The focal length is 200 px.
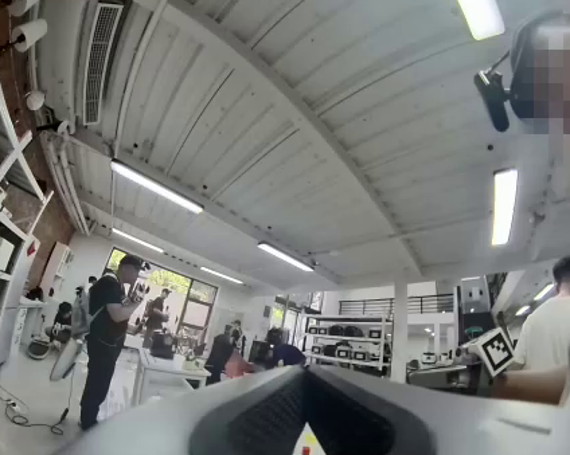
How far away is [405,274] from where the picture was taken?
3.594 meters

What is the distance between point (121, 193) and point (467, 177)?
195.35 inches

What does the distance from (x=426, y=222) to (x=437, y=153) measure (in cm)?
112.9

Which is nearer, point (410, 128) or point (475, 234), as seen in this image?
point (410, 128)

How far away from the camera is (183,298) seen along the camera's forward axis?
16.278ft

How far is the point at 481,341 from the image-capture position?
0.210m

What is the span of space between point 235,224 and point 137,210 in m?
2.178

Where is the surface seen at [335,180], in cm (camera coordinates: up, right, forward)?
(53.4, 55.2, 223.6)

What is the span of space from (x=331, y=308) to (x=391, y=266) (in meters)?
2.809

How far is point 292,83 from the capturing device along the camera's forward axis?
4.799 feet

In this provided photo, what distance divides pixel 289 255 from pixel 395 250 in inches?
71.68

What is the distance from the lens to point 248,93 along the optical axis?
159.7cm

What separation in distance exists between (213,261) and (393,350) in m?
4.382

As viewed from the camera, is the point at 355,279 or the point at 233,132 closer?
the point at 233,132

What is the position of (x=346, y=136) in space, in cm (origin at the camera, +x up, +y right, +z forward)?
(83.6, 53.1, 175.3)

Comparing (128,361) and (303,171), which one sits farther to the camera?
(128,361)

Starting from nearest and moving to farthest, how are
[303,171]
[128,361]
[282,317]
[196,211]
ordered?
[303,171]
[196,211]
[128,361]
[282,317]

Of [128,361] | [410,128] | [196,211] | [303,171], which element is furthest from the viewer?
[128,361]

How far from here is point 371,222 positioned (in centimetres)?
269.9

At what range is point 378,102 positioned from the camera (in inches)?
55.99

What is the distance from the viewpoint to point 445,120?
4.340ft

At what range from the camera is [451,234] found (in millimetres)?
2442

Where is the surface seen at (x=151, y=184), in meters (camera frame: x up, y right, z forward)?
(0.544, -1.537, 2.171)
